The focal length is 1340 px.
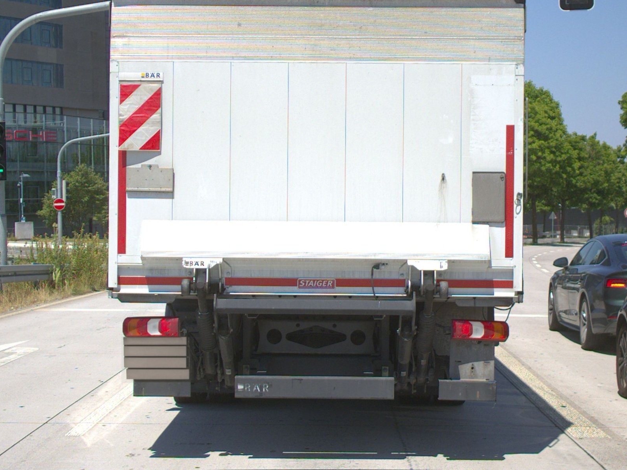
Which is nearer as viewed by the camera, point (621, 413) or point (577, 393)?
point (621, 413)

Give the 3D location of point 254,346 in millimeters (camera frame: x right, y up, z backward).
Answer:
(-370, -700, -8484)

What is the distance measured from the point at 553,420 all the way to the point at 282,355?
2.78 m

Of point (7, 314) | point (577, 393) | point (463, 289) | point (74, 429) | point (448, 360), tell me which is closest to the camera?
point (463, 289)

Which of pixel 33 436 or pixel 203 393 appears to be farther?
pixel 203 393

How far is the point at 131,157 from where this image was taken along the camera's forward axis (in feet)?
26.3

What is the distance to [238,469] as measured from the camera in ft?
27.0

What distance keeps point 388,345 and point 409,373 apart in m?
0.21

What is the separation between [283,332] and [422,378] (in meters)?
0.93

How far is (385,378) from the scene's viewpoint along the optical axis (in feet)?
27.9

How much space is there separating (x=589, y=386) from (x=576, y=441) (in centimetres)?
323

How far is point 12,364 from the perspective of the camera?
13960mm

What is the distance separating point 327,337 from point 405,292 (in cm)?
108

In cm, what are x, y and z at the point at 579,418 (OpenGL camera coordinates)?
(208, -143, -1051)

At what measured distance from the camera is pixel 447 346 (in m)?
9.16

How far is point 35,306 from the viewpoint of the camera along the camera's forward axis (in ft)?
74.8

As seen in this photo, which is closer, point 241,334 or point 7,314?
point 241,334

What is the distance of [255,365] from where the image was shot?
27.8 ft

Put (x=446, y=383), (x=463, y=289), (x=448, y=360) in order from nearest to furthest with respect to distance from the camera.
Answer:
(x=463, y=289) → (x=446, y=383) → (x=448, y=360)

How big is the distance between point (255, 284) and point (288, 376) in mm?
716

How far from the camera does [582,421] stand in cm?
1026

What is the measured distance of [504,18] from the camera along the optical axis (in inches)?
312

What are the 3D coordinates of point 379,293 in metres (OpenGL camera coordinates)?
(0.39, -0.34, -7.94)
